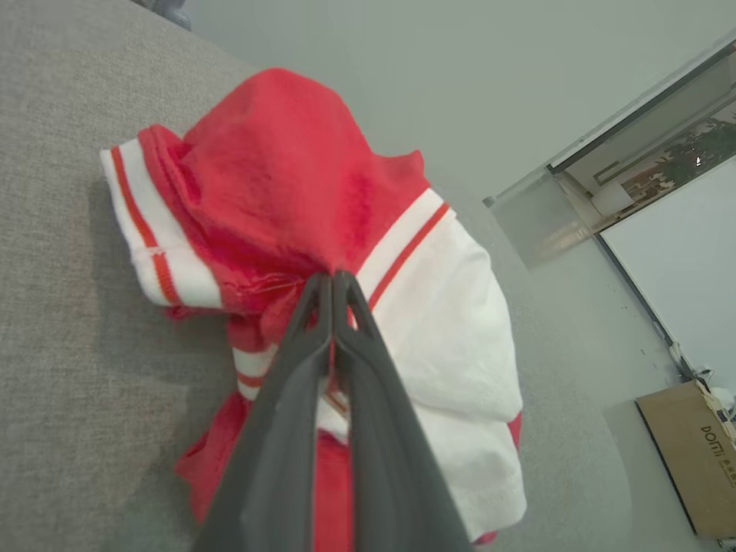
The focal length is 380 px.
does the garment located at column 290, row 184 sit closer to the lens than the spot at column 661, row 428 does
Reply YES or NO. YES
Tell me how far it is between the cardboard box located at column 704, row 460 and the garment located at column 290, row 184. 88.0 in
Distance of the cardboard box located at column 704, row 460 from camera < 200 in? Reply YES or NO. YES
